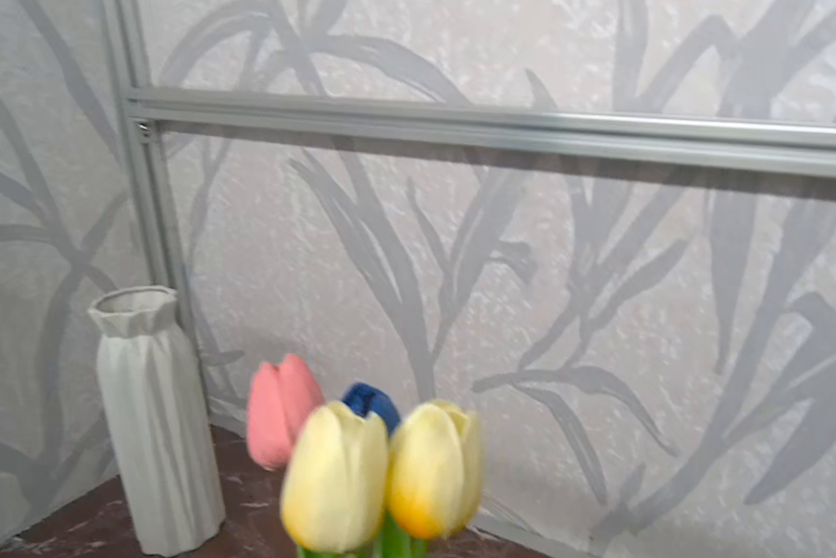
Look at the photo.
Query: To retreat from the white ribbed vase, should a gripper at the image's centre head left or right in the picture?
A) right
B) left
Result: A
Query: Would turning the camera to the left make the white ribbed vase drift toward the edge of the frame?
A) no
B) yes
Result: A
